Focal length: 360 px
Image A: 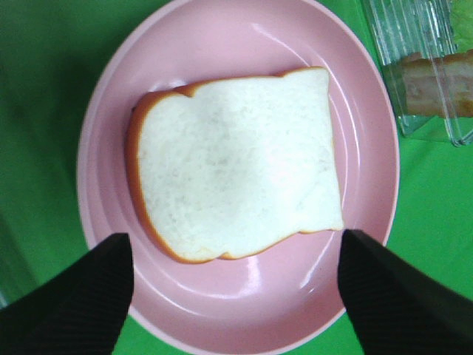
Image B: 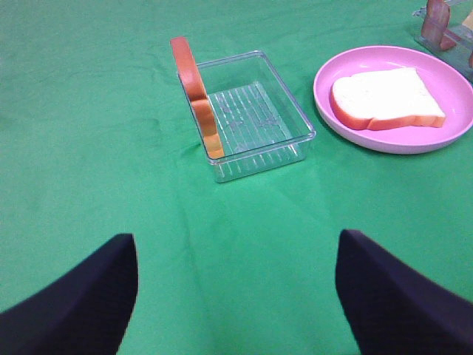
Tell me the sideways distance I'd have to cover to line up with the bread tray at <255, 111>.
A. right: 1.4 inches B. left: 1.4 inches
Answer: A. right: 1.4 inches
